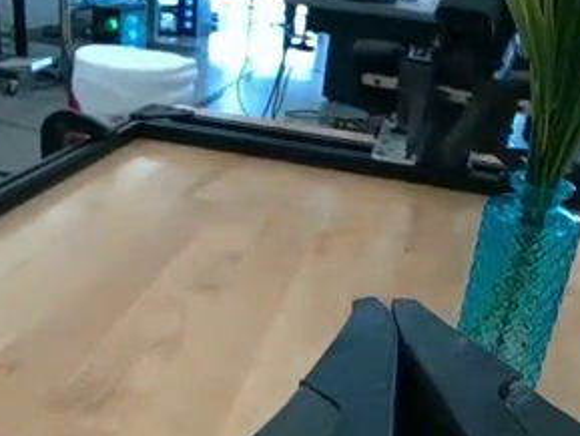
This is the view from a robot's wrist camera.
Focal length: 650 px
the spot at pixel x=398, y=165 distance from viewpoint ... 0.758 m
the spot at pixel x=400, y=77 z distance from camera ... 0.537 m
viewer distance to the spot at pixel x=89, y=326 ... 0.423 m
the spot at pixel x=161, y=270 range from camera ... 0.501 m
